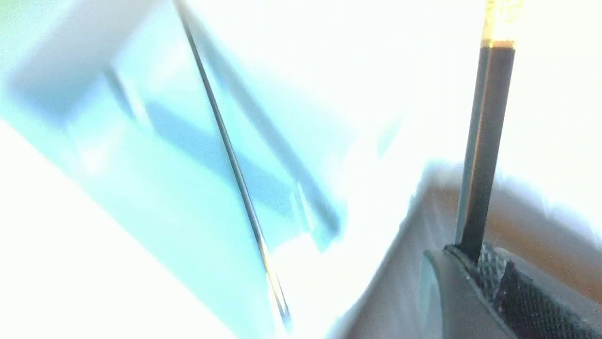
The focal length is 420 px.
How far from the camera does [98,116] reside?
38.9 cm

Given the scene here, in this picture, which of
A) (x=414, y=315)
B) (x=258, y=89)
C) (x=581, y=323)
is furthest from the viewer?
(x=258, y=89)

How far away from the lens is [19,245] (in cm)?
35.2

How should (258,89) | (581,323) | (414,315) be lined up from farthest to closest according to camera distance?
(258,89)
(414,315)
(581,323)

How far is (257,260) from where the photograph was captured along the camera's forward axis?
33.3 cm

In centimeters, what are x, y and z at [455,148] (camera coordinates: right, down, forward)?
(12.7, -2.2, 35.5)

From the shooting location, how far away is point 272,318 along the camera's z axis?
317 mm

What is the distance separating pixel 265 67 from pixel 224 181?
0.383ft

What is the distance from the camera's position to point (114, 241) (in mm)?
347

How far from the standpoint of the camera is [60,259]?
34.6cm

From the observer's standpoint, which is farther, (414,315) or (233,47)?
(233,47)

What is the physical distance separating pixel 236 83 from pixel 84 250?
19.2 cm

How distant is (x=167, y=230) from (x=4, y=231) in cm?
14.0

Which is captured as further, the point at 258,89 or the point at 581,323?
the point at 258,89

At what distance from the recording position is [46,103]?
376mm

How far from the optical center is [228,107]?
38.4 centimetres

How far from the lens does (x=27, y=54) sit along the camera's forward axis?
13.72 inches

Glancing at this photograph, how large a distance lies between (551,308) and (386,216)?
0.823ft

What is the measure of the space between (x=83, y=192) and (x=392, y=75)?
288mm

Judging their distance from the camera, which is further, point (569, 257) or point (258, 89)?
point (258, 89)

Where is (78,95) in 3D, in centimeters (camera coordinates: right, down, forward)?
(-20.6, -7.3, 39.2)

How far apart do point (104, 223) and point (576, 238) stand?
0.372 m

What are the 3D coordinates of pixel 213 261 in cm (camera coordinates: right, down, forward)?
(-7.1, 6.8, 33.5)
